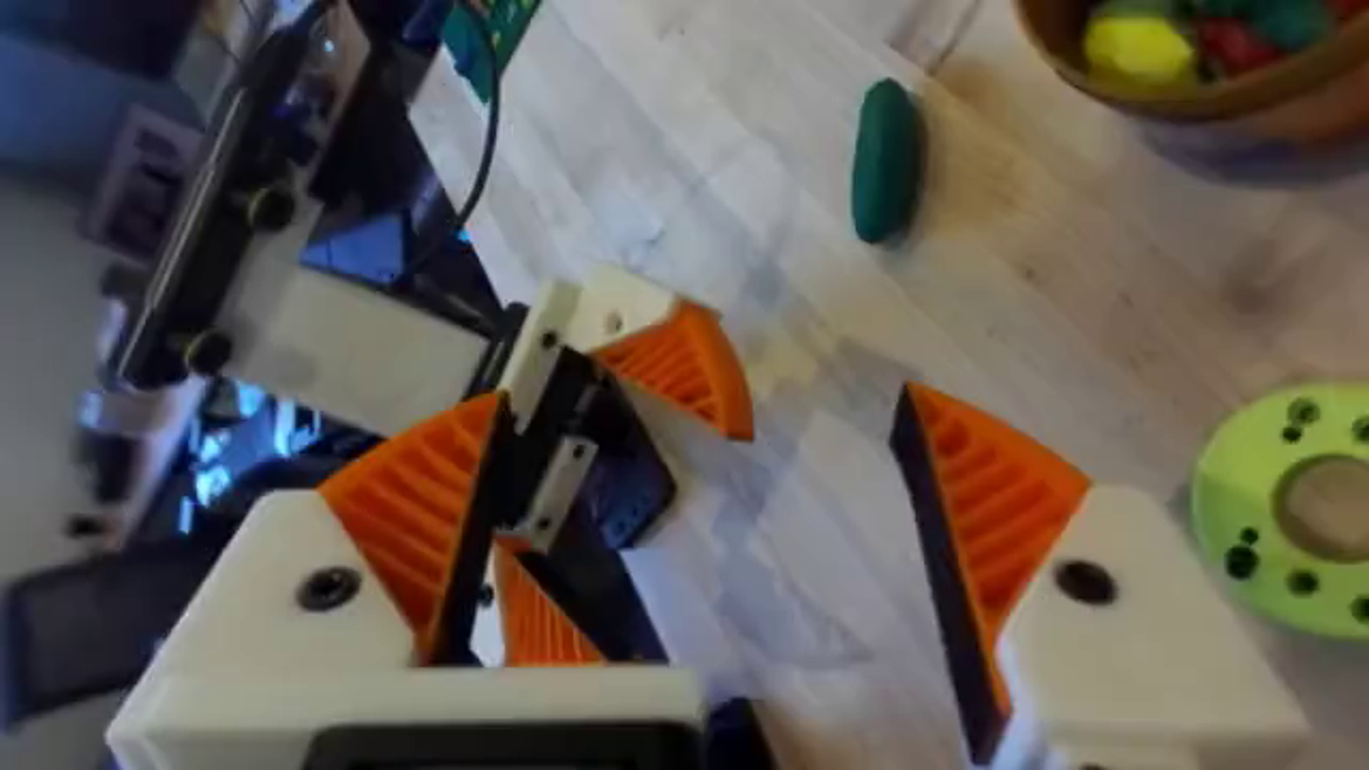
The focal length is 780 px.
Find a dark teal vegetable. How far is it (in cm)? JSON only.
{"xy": [886, 157], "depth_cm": 40.9}
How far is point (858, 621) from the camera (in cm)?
41.8
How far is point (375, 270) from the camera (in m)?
0.827
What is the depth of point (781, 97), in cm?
50.6
